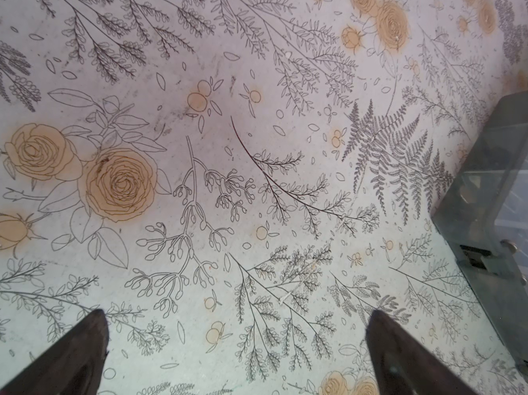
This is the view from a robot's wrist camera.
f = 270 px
* **the smoky-grey organizer box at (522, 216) observed depth:** 26.1cm
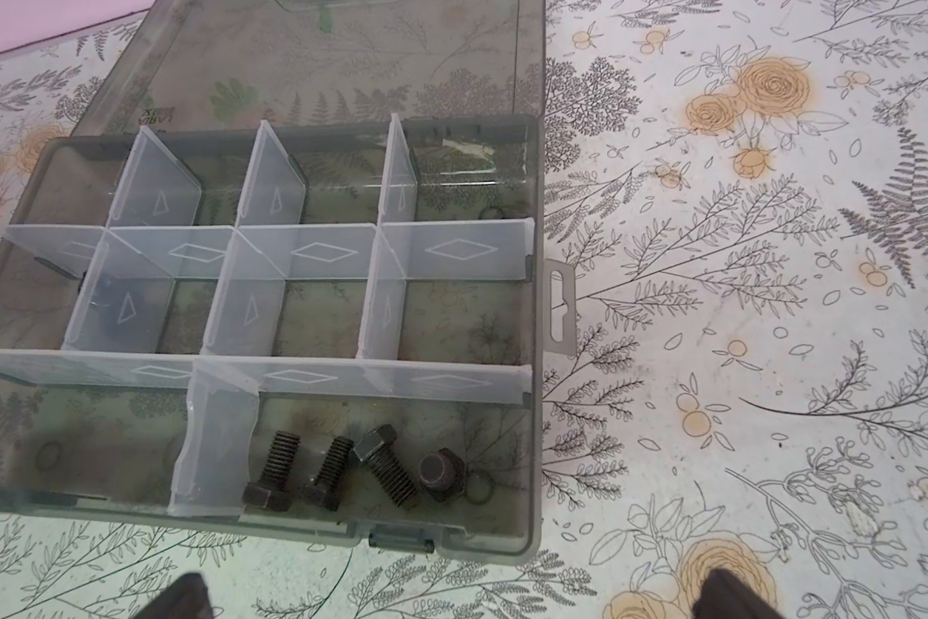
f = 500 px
* **the grey organizer box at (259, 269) observed depth:** 26.4cm
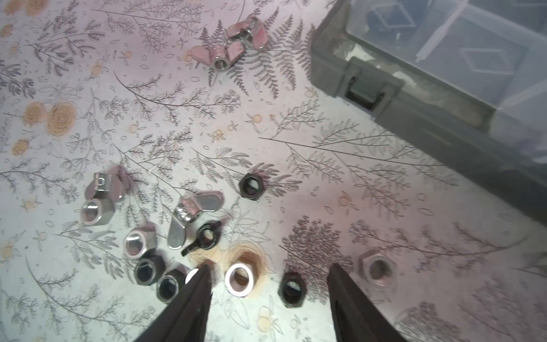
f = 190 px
* **the grey organizer box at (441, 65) observed depth:** 15.8cm
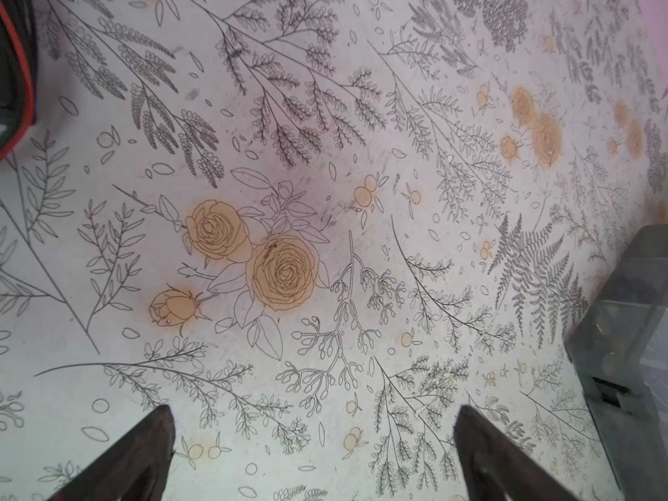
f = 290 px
* **the smoky-grey organizer box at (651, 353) observed depth:** 23.5cm
